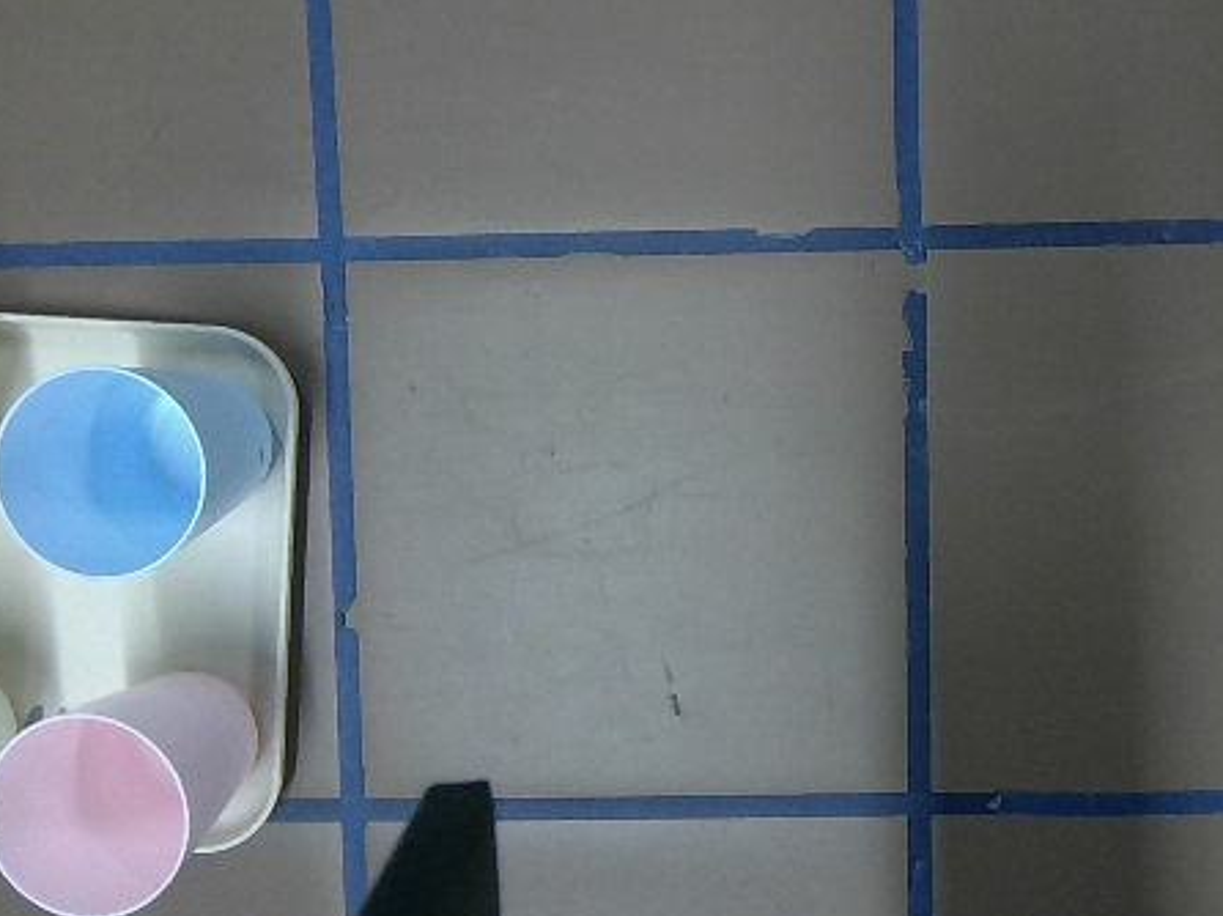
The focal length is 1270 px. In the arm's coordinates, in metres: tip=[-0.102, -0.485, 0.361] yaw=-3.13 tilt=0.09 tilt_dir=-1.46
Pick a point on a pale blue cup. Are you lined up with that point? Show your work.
Pale blue cup: at (116, 464)
Where the gripper would land: (824, 463)
Gap right in the picture ≈ -0.281 m
Gap up in the picture ≈ 0.009 m
Picture right, in the arm's axes = (cos(yaw), sin(yaw)) = (cos(-3.13), sin(-3.13)) = (-1.000, -0.012)
Picture up, in the arm's axes = (-sin(yaw), cos(yaw)) = (0.012, -1.000)
Move = gap right × picture right + gap up × picture up = -0.281 × (-1.000, -0.012) + 0.009 × (0.012, -1.000) = (0.281, -0.006) m
Goal = tip + move = (-0.102, -0.485) + (0.281, -0.006) = (0.179, -0.491) m
Length of the move = √(0.281² + (-0.006)²) = 0.281 m
Lined up (within 0.02 m)? 0.281 ≥ 0.02, so no
